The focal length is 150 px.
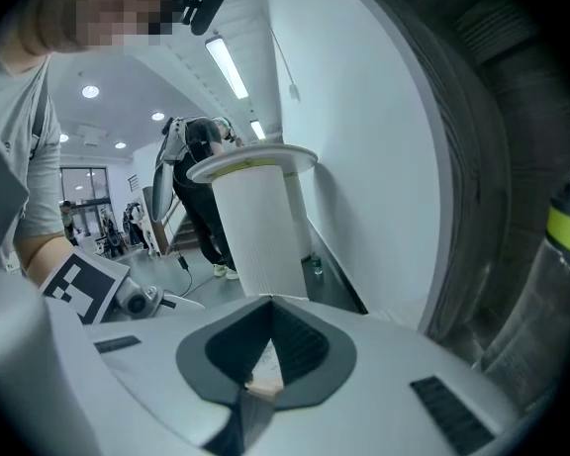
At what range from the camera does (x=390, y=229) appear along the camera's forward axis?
34.8cm

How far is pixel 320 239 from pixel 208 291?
3.754ft

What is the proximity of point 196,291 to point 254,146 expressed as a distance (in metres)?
1.288

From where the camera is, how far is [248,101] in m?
2.282

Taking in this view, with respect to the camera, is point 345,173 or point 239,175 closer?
point 239,175

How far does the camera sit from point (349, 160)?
0.481m

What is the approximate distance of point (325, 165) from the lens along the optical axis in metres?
0.786

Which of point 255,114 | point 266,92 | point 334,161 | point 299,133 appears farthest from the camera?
point 255,114

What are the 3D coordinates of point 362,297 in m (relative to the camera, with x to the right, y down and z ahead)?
(0.351, 0.314, 0.609)

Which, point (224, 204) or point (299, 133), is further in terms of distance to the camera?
point (299, 133)

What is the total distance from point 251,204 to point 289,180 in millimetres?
622

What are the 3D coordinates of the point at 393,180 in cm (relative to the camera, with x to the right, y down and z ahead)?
(24.9, -10.4, 29.1)

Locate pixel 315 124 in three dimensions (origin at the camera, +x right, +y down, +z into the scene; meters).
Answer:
(0.178, -0.582, 0.722)

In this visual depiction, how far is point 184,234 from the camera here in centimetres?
245.7

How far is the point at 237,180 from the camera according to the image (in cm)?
44.3

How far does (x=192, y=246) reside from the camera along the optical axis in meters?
2.275

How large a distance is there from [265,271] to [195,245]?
7.388ft

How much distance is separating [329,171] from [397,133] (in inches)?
21.14

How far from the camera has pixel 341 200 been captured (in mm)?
667

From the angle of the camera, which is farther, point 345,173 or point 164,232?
point 164,232

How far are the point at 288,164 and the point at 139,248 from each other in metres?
4.466

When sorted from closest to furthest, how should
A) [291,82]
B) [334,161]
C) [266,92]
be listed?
[334,161], [291,82], [266,92]

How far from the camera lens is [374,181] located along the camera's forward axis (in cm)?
37.1
